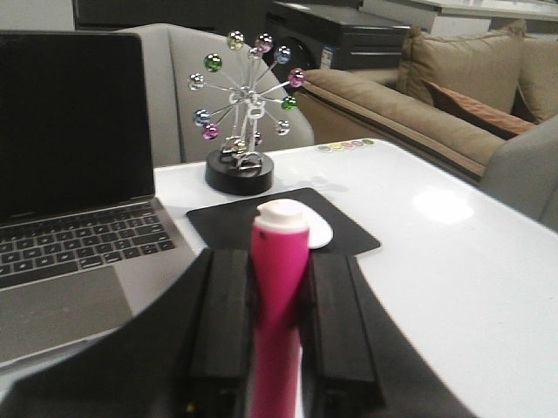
Question: What's the depth to the surface at <173, 171>? Use millimetres. Number only.
Answer: 658

Question: Would you say the surface at <533, 377> sits under 500 millimetres away from the camera?
Answer: Yes.

Question: What is the depth value of the surface at <469, 75>? Use millimetres. Number only.
Answer: 1751

Question: Nearer to camera: the surface at <38, 241>, or the surface at <266, 245>?
Answer: surface at <266, 245>

Question: What is the distance between the camera and the surface at <230, 372>? Use millimetres. Number only.
Answer: 75

